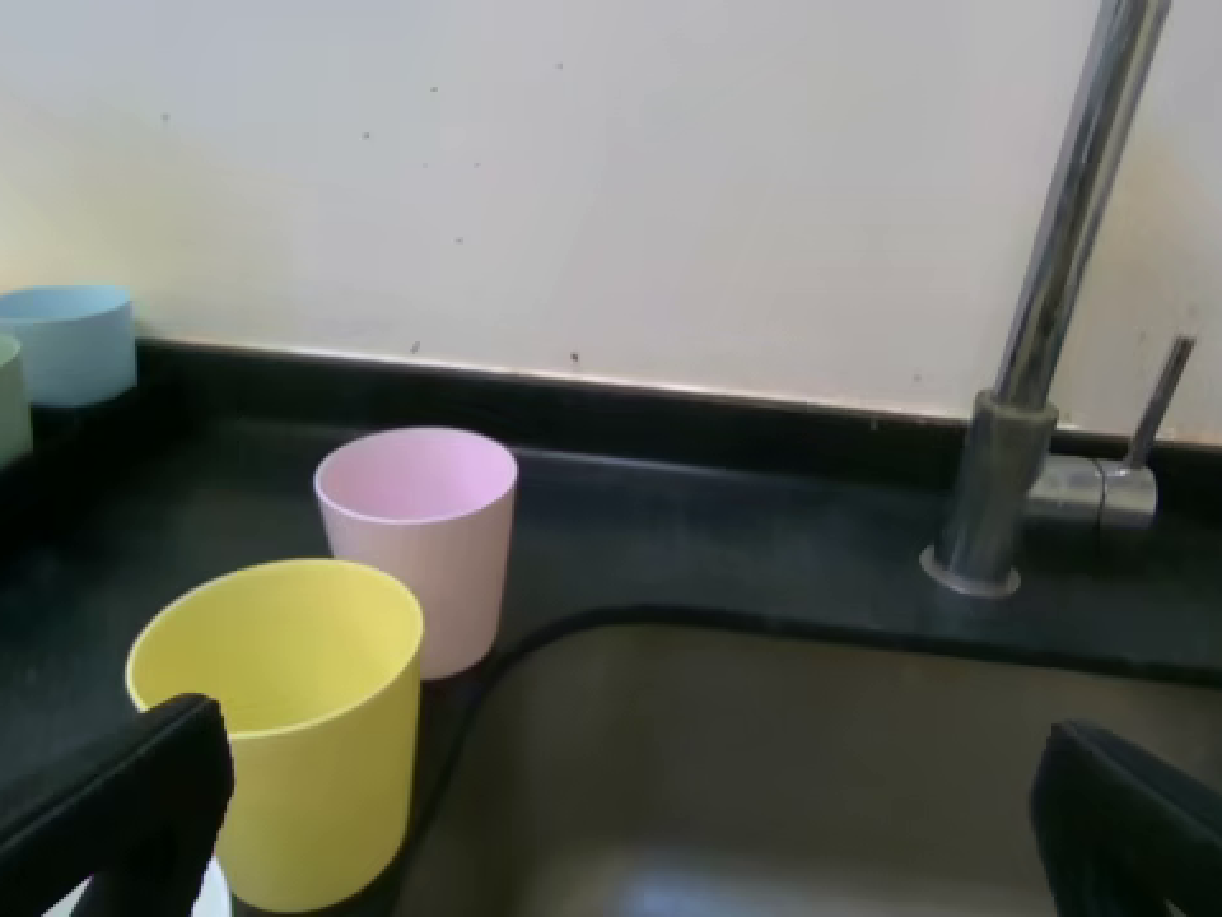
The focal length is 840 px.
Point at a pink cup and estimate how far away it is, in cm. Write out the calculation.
Location: (416, 533)
Edge pixels: (330, 542), (505, 560)
Size in the image = sqrt((505 - 330)^2 + (560 - 542)^2) = 176 px
Actual size: about 6.5 cm
Distance from the camera = focal length * actual size / size in the image = 840 * 6.5 / 176 = 31.0 cm
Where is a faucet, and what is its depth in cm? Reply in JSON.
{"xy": [1052, 304], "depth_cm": 35.4}
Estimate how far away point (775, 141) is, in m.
0.449
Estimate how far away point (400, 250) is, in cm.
49.8
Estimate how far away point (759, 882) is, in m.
0.279
